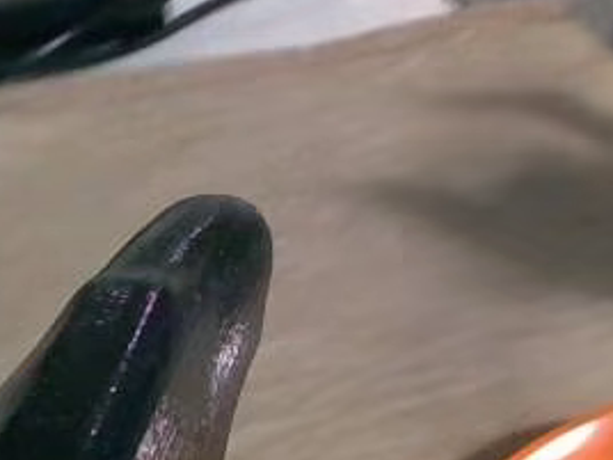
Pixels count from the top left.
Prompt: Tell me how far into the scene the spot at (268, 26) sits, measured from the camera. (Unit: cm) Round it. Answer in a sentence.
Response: The camera is 45 cm from the spot at (268, 26).

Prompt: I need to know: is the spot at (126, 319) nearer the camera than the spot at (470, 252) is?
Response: yes

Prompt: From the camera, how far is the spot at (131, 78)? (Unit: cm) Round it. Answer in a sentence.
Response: It's 40 cm away.

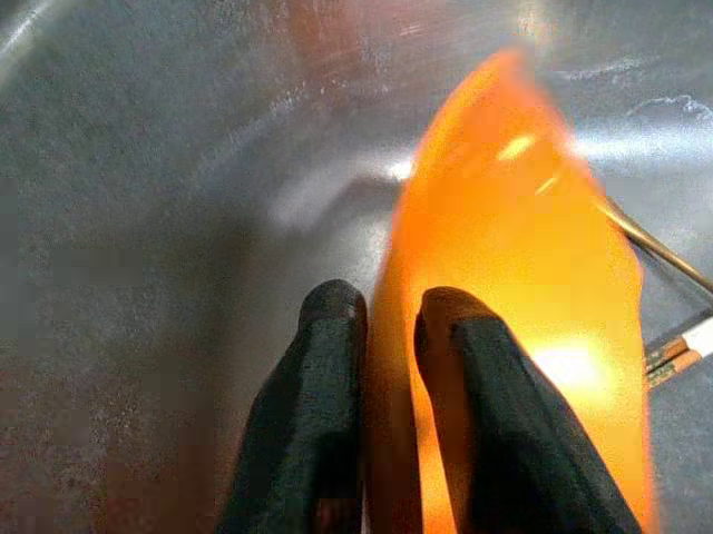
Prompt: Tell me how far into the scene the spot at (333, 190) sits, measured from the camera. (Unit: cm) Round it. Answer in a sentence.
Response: The camera is 28 cm from the spot at (333, 190).

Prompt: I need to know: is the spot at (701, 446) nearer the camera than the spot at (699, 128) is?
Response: yes

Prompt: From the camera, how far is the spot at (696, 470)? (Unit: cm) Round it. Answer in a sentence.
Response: It's 19 cm away.

